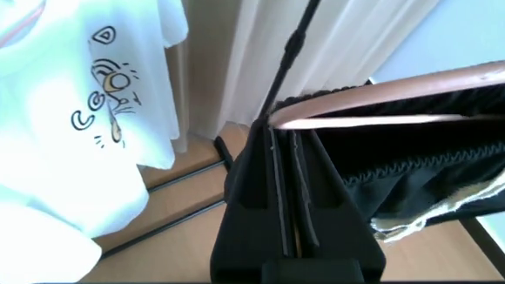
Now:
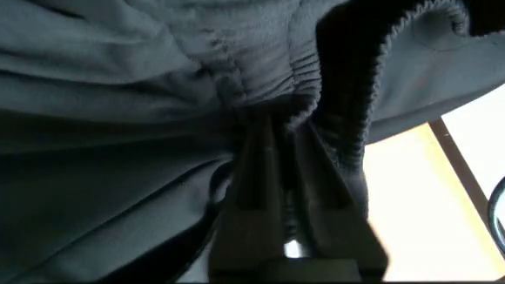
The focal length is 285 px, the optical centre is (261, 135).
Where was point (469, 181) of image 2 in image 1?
[491, 249]
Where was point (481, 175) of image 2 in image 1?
[503, 241]
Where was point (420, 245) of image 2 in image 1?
out of view
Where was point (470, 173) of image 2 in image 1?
[490, 240]
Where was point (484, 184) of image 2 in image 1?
out of view
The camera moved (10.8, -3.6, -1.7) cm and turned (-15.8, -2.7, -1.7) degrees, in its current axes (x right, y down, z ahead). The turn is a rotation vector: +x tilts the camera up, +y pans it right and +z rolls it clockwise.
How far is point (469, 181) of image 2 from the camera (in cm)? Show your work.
Match in image 1: (491, 249)
Lens distortion: small
With the camera's turn undone = (491, 249) rotated by (15.8, 2.7, 1.7) degrees = (494, 174)
Shift in x = 494 − 469 = 25 px
Pixels from centre = 494 − 261 = 233 px
Depth = (focal length × move right − pixels from centre × move ahead) ÷ shift = (285 × 10.8 − 233 × (-1.7)) ÷ 25 = (3078 − (-396.1)) ÷ 25 = 3474.1 ÷ 25 = 139.0 cm
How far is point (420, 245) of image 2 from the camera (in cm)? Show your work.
Match in image 1: out of view, so can't triangulate
Depth ≈ 133.7 cm
